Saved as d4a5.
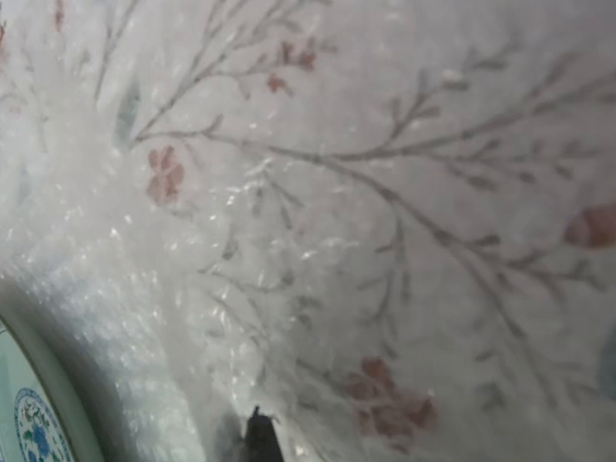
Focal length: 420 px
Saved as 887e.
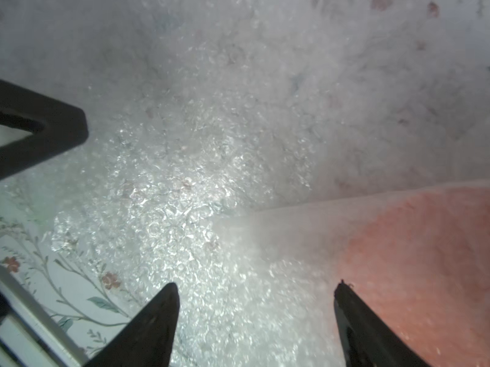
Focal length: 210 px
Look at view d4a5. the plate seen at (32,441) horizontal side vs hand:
Left.
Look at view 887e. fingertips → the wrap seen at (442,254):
16.9 cm.
